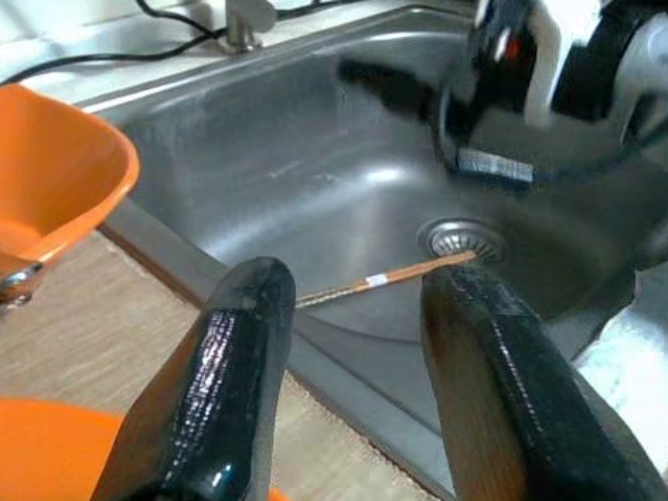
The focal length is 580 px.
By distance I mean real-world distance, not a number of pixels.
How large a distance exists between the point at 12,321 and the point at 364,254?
1.304 ft

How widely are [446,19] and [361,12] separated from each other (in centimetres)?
9.9

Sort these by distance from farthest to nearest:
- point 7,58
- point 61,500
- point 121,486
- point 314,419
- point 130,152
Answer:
point 7,58 → point 130,152 → point 314,419 → point 61,500 → point 121,486

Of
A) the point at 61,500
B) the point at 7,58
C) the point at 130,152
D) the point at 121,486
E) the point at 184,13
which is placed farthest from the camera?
the point at 184,13

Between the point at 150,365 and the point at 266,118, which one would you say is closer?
the point at 150,365

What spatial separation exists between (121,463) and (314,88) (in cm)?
56.0

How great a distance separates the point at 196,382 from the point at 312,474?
143 mm

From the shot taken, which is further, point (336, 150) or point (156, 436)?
point (336, 150)

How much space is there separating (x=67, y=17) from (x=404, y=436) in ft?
1.494

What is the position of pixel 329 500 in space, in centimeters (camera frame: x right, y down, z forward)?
(-0.2, 8.1, 18.8)

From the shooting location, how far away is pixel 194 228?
1.743 ft

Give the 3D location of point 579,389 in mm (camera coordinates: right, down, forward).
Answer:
(29, 16, 69)

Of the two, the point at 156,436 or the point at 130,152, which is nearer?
the point at 156,436

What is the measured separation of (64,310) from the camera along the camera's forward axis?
257 millimetres

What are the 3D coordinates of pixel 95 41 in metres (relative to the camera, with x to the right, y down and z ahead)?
(-0.210, -0.184, 0.492)

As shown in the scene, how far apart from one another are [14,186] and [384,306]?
1.114 feet

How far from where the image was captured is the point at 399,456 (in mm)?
202

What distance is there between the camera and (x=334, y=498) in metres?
0.189

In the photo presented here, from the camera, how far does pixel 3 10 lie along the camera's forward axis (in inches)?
17.14

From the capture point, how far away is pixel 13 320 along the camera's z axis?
0.251 metres

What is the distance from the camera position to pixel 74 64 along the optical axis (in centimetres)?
48.0

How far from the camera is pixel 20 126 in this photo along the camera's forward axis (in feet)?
1.008

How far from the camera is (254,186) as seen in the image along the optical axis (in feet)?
1.894
